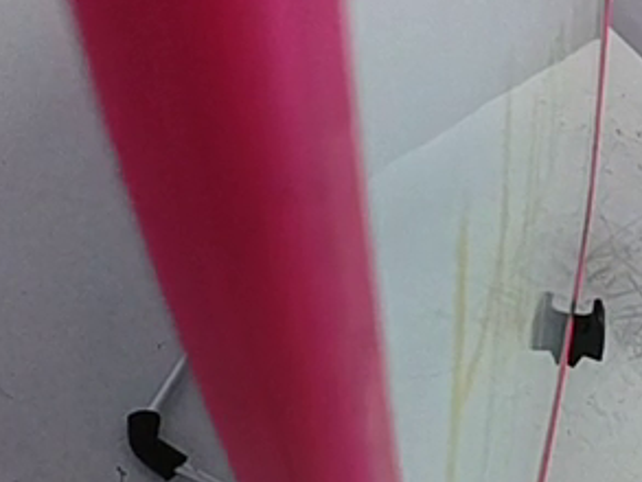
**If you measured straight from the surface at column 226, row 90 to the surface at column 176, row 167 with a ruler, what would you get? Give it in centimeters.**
~0.5 centimeters

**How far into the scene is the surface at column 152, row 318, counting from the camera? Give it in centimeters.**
~28.4 centimeters

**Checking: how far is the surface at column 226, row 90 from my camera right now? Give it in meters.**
~0.035 meters

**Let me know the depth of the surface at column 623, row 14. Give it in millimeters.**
~662 millimeters

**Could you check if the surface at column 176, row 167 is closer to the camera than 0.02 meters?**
No

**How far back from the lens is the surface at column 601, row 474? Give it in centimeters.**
~32.6 centimeters

